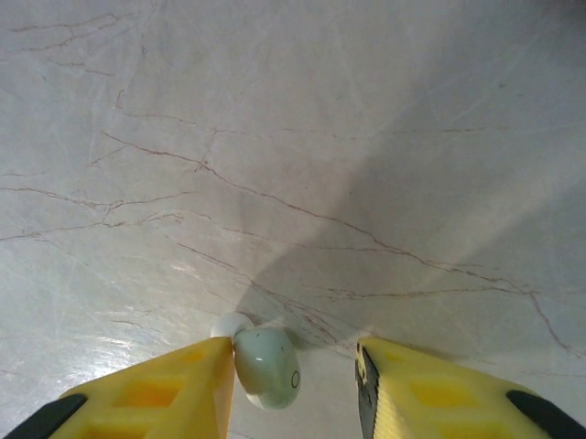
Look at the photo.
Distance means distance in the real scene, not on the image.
1. Please give distance of the point at (232, 83) from the point at (376, 118). Reply in plain English.
~3.1 cm
2. Give the depth of the point at (383, 131) relative to the camera. Reply in plain English.
The camera is 7.1 cm from the point at (383, 131).
3. What depth does the camera see the point at (376, 118) at? Reply in plain English.
7.1 cm from the camera.
4. Give the 3D distance separating the point at (383, 131) and the point at (320, 253). Reply in plain English.
Close to 3.1 cm.
5. What's the depth of the point at (320, 253) in this frame? Reply in plain English.
About 8.5 cm.
6. What's the 3D distance the point at (206, 193) to the point at (92, 118)? Reply in plain English.
That's roughly 3.5 cm.
